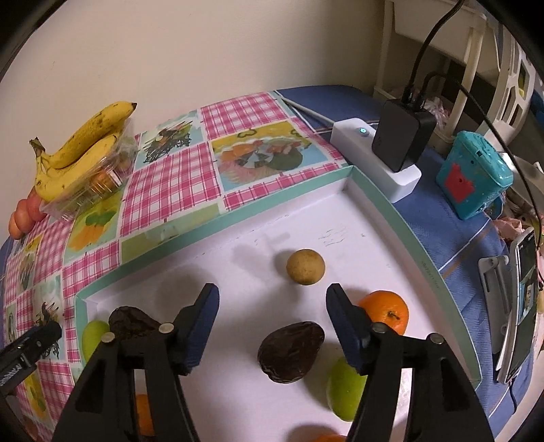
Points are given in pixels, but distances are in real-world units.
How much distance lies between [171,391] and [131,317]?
10.6cm

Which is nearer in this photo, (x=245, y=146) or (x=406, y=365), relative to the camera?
(x=406, y=365)

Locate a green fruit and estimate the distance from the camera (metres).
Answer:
(345, 390), 0.086 metres

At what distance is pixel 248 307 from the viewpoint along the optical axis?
145mm

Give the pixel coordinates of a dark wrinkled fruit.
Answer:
(291,354)

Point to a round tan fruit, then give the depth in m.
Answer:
(305, 266), 0.136 m

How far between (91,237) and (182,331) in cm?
22.3

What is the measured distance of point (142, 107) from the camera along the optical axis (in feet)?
0.883

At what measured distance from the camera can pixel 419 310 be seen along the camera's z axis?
129mm

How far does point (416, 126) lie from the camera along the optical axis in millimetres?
122

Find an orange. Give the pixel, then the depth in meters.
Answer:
(388, 311), 0.105 meters

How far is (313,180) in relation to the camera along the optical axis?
0.528 ft

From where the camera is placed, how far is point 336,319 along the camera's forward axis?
92 millimetres

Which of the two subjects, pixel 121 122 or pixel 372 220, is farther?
pixel 121 122

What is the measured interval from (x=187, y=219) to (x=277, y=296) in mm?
108

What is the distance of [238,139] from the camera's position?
0.253 metres

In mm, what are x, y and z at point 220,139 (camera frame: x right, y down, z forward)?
(-69, -129, 259)

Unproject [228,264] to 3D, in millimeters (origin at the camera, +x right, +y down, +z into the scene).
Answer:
(-33, 24, 162)

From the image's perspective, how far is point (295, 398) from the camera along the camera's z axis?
11.0 centimetres

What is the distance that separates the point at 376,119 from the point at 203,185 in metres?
0.287

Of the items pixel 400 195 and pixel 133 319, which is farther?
pixel 400 195
